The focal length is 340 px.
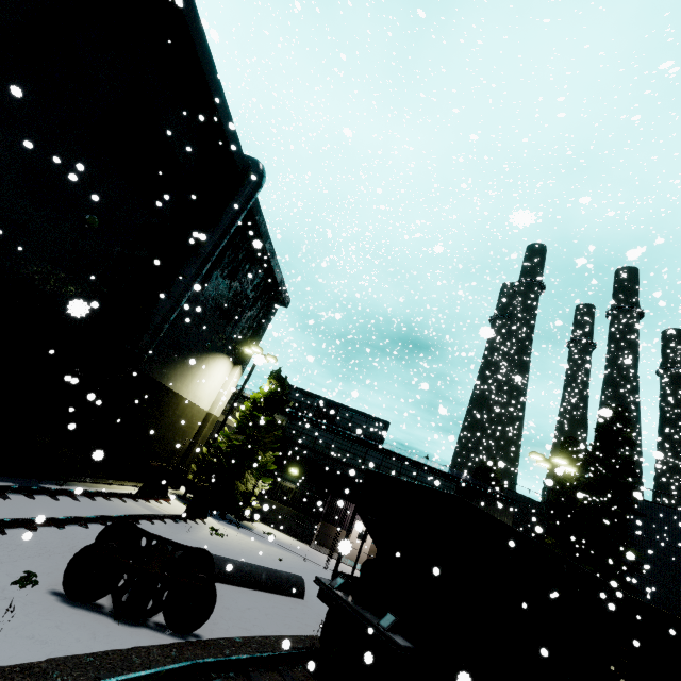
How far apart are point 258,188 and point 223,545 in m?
16.3

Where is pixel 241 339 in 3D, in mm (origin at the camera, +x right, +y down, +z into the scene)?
(-7163, -38, 24516)

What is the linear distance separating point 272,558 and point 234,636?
877 centimetres

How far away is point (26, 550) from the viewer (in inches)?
287

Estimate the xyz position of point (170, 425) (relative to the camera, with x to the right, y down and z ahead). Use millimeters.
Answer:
(-9852, 4911, 19766)

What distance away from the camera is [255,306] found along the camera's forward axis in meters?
25.0

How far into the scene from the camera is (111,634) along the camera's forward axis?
5.92 metres

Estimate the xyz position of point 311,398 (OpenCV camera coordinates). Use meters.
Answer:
(-2.60, 5.16, 30.30)

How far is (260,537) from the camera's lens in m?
18.7

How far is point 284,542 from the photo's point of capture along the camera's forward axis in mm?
20406

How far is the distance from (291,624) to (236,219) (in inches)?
609

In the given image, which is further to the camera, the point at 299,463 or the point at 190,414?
the point at 299,463

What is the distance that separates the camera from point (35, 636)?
16.9 feet

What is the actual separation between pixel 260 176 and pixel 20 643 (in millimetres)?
17356

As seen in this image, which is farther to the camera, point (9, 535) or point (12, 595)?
point (9, 535)

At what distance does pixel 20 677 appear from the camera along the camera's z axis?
4.32 m

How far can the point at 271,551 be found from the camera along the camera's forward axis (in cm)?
1672

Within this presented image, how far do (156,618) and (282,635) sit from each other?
331 centimetres

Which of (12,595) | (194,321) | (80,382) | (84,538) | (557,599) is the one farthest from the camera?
(194,321)

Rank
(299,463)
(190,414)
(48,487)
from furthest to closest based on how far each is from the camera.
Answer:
(299,463) → (190,414) → (48,487)

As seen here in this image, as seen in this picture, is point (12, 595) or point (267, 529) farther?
point (267, 529)

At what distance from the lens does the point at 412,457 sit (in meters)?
27.5

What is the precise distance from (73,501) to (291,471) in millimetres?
15031
